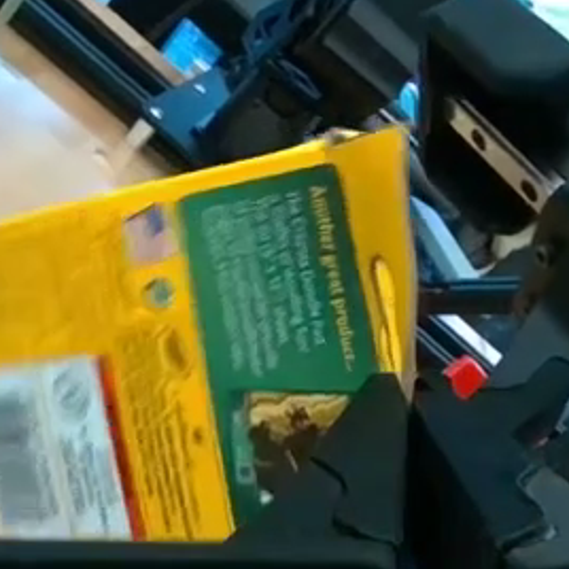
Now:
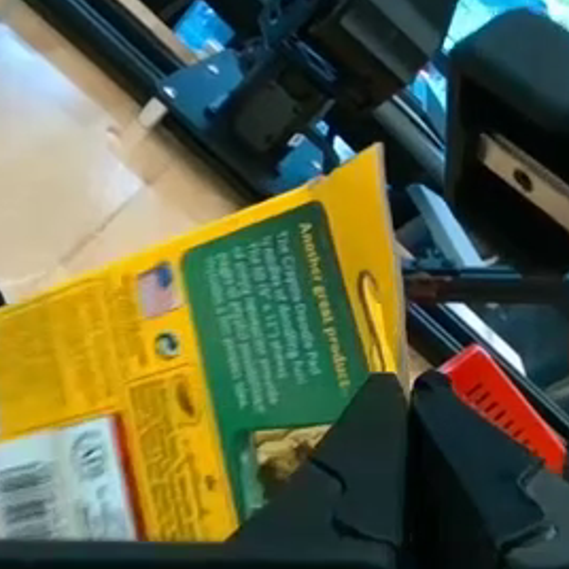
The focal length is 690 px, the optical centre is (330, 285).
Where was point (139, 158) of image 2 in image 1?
[126, 178]
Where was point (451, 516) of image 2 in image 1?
on the gripper
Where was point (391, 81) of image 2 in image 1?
[376, 97]
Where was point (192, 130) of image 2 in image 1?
[179, 150]
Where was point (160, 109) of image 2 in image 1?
[147, 130]
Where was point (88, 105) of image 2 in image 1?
[75, 128]
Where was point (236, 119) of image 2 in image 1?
[223, 138]
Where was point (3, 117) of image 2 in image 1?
out of view
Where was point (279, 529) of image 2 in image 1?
on the gripper
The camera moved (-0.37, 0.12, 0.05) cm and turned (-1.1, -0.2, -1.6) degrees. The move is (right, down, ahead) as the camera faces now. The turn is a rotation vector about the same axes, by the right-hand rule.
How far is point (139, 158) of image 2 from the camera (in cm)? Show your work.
In image 1: (126, 178)
Lens distortion: small
Without the rotation = (126, 178) rotated by (1.1, 0.2, 1.6) degrees = (131, 159)
Disparity in x = 131 - 139 = -8 px, too small to triangulate
Depth by eye ≈ 38.3 cm
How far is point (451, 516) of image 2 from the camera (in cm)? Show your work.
In image 1: it moves with the camera, so can't triangulate
Depth by eye ≈ 7.5 cm
